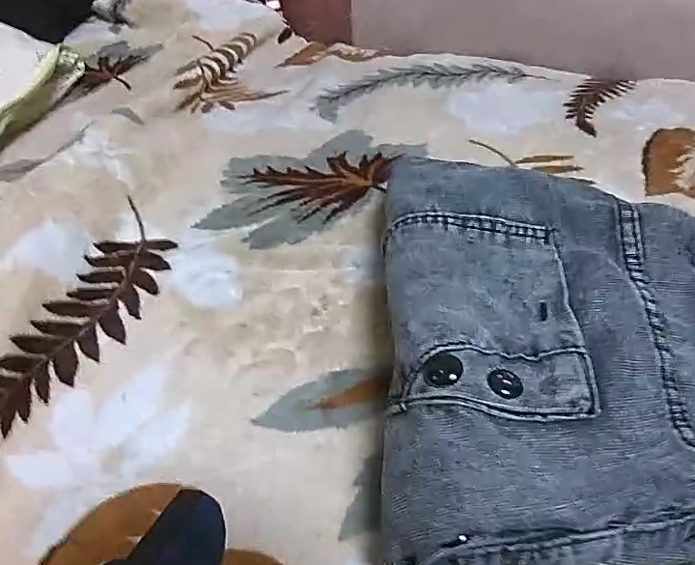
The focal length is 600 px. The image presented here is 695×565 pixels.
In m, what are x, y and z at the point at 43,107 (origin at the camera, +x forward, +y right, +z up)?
(0.511, -0.305, 0.172)

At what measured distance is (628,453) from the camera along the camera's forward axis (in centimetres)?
18.8

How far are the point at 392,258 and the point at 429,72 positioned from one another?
34.0cm

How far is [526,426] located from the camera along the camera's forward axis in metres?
0.198

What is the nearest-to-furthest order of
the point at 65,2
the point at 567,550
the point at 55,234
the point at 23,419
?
the point at 567,550 < the point at 23,419 < the point at 55,234 < the point at 65,2

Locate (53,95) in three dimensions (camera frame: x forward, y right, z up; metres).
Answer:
(0.520, -0.300, 0.186)

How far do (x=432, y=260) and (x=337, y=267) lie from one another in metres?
0.080

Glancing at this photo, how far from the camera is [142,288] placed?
13.03 inches

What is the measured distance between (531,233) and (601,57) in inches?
16.82

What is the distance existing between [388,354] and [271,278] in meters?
0.084

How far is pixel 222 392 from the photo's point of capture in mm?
275

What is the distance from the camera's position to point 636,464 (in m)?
0.184

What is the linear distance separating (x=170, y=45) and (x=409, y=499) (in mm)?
559

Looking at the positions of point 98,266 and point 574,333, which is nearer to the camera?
point 574,333

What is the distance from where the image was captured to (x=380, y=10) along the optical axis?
0.615 meters

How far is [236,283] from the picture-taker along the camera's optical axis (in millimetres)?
328

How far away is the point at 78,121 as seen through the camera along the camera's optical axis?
0.498 metres

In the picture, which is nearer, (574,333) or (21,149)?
(574,333)

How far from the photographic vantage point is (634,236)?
27.3cm

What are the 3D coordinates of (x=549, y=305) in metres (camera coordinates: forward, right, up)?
(0.247, 0.088, -0.010)

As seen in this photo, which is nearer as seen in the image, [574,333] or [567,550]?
[567,550]

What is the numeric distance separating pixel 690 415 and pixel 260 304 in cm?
21.9

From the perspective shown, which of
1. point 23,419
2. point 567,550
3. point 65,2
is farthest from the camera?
point 65,2
